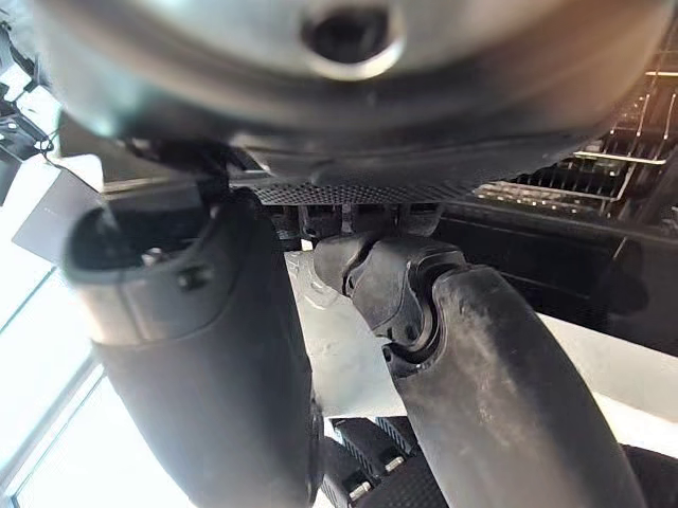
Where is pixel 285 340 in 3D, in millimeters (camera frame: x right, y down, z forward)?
(-11, 15, 66)

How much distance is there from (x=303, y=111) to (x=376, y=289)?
43 millimetres

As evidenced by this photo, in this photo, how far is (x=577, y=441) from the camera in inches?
2.47

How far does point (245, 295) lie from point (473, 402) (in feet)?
0.17

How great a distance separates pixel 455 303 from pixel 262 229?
4.3 cm

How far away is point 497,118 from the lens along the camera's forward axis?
0.05m

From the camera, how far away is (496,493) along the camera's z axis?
0.215 feet

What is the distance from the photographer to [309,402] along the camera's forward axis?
0.259ft

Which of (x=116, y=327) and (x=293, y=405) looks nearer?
(x=116, y=327)

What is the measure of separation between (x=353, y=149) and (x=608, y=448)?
0.259 ft

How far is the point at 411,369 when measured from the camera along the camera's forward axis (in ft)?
0.24

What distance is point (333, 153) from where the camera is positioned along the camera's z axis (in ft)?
0.17

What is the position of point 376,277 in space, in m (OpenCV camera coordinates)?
(0.009, 0.003, 0.076)

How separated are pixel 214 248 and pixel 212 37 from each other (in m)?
0.03

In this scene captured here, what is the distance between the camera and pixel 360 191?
0.07 meters

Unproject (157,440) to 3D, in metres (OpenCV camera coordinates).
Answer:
(-0.034, 0.033, 0.060)

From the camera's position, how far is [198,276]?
50 millimetres

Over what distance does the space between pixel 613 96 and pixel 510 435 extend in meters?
0.06

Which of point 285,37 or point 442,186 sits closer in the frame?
point 285,37

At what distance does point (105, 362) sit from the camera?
0.05 metres
